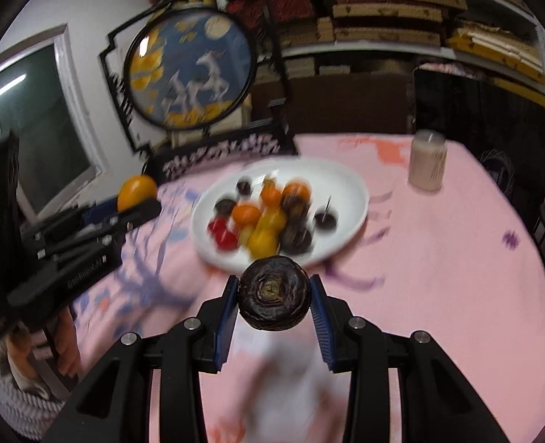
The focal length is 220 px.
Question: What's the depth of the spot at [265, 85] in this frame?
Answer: The camera is 102.9 cm from the spot at [265, 85].

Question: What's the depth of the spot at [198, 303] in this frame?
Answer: The camera is 23.6 cm from the spot at [198, 303].

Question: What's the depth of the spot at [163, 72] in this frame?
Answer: The camera is 35.9 cm from the spot at [163, 72].

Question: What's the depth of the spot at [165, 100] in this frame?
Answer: The camera is 39.9 cm from the spot at [165, 100].

